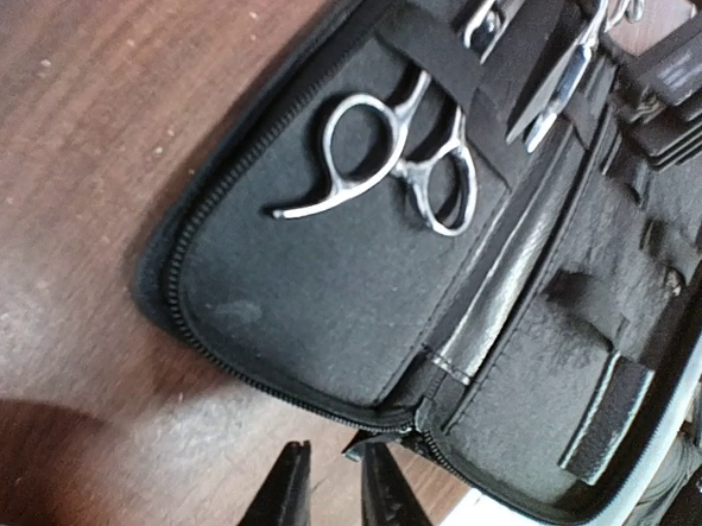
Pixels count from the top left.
Which way, right or left, should the black pouch at pixel 520,348 be pushed, as seen from the camera, to bring it to the middle of the picture?
Left.
Is less or more of the long scissors at pixel 489,21 found on the photo's left half than on its right half?
Less.
